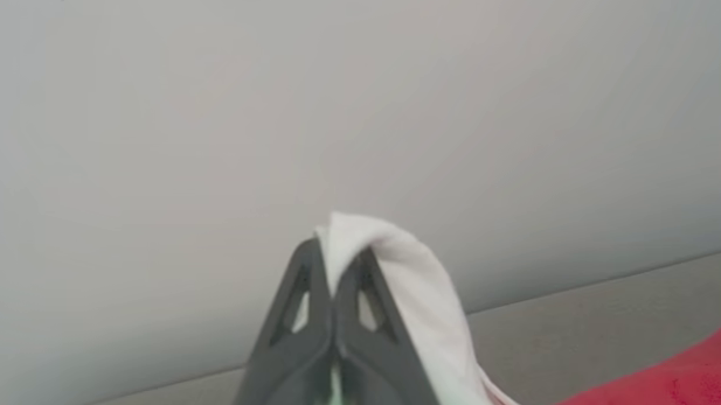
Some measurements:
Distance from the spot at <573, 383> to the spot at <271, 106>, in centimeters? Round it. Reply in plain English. The estimated distance from the spot at <573, 383> to the spot at <271, 106> is 35 cm.
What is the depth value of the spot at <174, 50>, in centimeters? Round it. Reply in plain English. The z-distance from the camera to the spot at <174, 50> is 39 cm.
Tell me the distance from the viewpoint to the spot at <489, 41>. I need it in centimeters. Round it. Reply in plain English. The spot at <489, 41> lies at roughly 46 cm from the camera.
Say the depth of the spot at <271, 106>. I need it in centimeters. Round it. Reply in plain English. In this image, the depth of the spot at <271, 106> is roughly 45 cm.
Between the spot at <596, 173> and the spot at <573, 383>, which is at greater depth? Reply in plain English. Between the spot at <573, 383> and the spot at <596, 173>, the one that lies farther from the camera is the spot at <596, 173>.
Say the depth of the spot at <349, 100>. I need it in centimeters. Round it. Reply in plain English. The camera sees the spot at <349, 100> at a depth of 46 cm.
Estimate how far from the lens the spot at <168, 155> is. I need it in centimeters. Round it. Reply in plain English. From the lens, the spot at <168, 155> is about 46 cm away.
